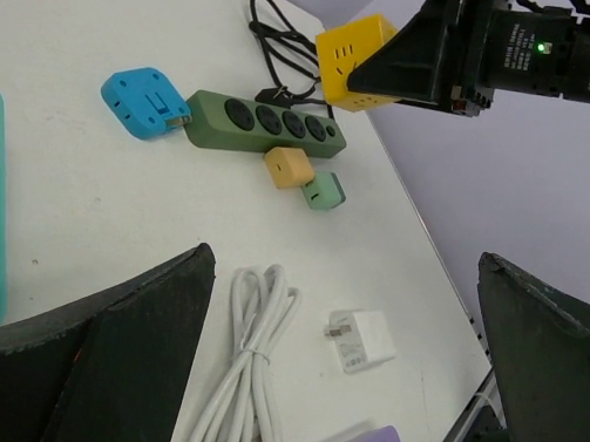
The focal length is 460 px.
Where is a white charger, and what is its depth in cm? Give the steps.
Pixel: (360, 333)
Edges: (350, 311), (369, 368)
Size in pixels = √((369 − 350)² + (368 − 311)²) = 60 px
Real size ≈ 5.6 cm
Depth = focal length × real size / size in pixels = 460 × 5.6 / 60 = 42.9 cm
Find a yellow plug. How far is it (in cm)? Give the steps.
Pixel: (287, 163)
Edges: (279, 147), (299, 186)
Size in pixels = √((299 − 279)² + (186 − 147)²) = 44 px
Real size ≈ 4.7 cm
Depth = focal length × real size / size in pixels = 460 × 4.7 / 44 = 49.1 cm
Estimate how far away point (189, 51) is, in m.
0.488
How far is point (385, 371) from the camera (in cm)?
50.0
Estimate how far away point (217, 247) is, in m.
0.388
